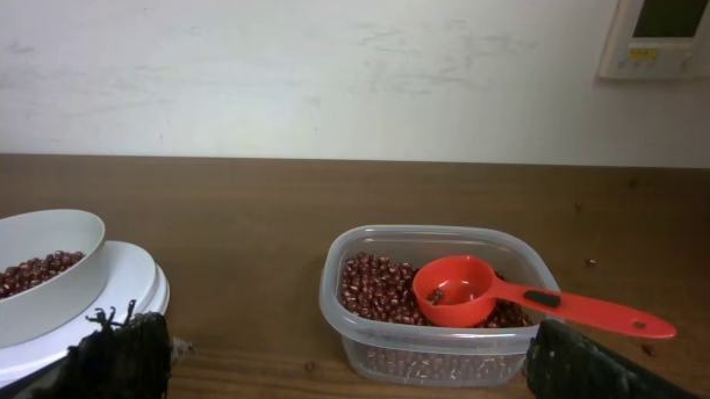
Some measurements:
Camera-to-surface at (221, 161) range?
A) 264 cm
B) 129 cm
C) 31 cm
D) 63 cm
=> D) 63 cm
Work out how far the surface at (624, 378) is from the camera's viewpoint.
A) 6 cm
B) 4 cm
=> A) 6 cm
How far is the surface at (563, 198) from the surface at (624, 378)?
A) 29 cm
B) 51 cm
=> B) 51 cm
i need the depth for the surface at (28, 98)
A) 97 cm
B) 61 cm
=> B) 61 cm
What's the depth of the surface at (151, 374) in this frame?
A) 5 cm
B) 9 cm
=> B) 9 cm
